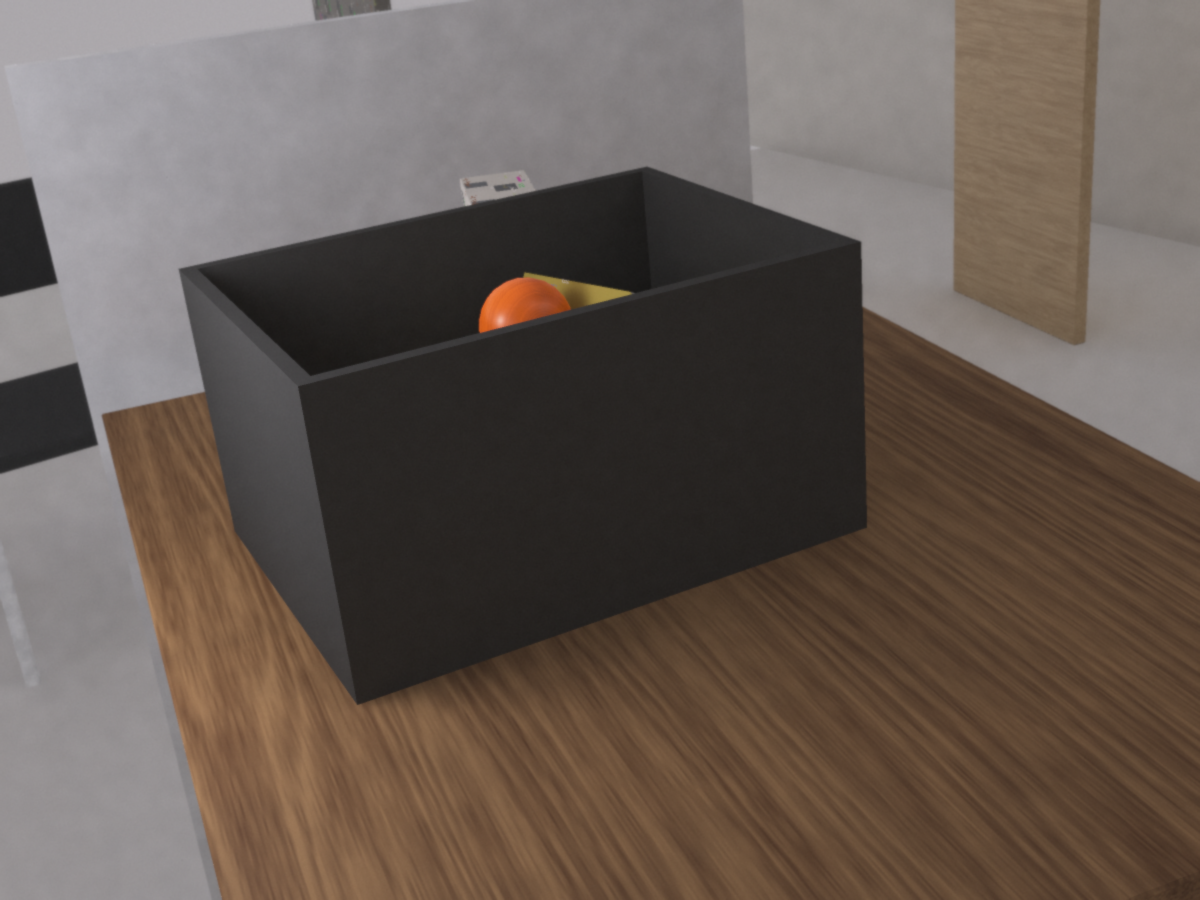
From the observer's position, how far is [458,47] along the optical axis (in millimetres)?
1579

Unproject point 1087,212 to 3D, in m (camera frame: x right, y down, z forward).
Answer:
(1.227, -0.598, 3.795)

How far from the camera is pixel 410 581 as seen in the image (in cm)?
95.1

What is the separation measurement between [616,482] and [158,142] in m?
0.750

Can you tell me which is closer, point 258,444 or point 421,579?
point 421,579

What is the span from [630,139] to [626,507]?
78.0cm

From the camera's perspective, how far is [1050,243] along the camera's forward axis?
392.3 cm

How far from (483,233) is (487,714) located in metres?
0.437

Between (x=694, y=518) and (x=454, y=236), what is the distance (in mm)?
327

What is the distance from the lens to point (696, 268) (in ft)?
4.012

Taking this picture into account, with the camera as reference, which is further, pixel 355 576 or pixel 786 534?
pixel 786 534

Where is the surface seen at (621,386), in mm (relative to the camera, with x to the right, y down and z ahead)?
(14, -41, 976)

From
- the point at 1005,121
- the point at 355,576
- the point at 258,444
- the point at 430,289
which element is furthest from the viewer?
the point at 1005,121

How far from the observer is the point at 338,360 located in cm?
119.1

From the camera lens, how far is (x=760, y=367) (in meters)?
1.024

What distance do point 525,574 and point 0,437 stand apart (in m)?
2.077

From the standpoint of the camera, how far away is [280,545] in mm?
1051

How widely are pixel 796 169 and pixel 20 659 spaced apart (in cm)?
384.2

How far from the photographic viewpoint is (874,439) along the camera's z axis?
1.259 meters

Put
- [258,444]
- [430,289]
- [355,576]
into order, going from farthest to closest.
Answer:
[430,289] → [258,444] → [355,576]

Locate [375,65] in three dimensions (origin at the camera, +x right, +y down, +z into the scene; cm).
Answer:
(-23.1, -39.6, 155.4)

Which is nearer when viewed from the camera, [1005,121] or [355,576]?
[355,576]

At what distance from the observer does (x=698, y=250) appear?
121.2 cm
